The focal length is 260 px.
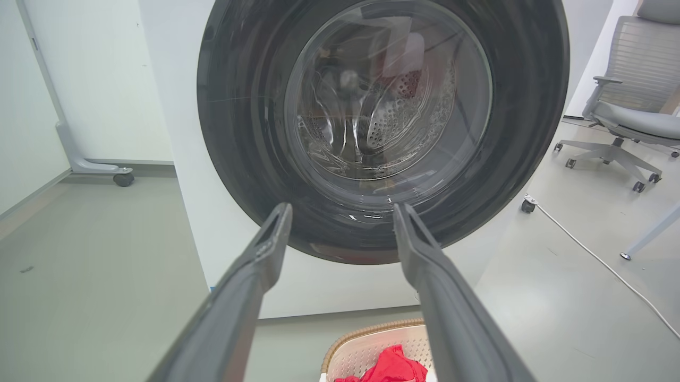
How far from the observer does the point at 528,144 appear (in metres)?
0.38

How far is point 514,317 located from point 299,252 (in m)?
0.64

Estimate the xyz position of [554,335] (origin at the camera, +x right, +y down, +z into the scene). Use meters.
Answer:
(0.584, 0.363, 0.682)

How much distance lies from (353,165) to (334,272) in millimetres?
241

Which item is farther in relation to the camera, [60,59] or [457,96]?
[60,59]

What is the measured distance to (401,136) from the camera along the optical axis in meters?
0.44

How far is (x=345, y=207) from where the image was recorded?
0.44m

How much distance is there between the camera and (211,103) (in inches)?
11.95

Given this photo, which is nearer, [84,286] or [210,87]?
[210,87]

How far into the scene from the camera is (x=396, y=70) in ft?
1.22

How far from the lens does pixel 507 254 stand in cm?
92.4

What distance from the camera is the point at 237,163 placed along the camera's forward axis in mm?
352

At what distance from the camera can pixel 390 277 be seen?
597mm

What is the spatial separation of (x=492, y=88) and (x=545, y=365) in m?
0.68

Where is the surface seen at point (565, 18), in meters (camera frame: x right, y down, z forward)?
(0.268, -0.219, 0.291)

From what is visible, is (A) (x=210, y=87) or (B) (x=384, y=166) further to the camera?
(B) (x=384, y=166)

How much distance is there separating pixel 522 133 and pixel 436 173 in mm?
132
